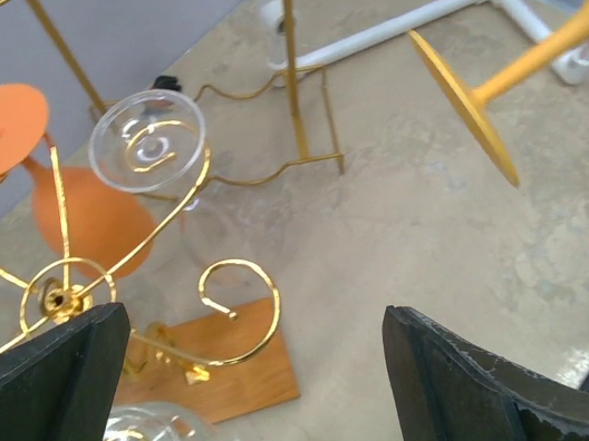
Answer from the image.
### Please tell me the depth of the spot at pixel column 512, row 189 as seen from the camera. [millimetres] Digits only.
640

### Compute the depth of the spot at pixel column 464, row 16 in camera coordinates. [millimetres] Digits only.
763

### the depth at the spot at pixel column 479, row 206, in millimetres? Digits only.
633

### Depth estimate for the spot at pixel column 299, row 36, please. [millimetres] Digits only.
765

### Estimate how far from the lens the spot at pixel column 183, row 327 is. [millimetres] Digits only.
569

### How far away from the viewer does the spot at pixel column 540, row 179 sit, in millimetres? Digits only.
644

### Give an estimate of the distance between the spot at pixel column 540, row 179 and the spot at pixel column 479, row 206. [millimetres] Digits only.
92

